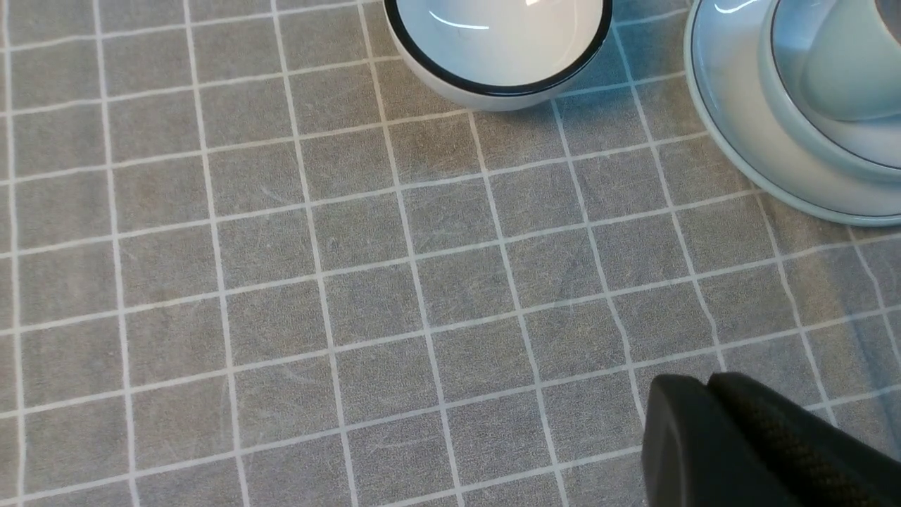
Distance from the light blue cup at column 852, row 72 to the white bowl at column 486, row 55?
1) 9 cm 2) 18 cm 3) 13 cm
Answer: 2) 18 cm
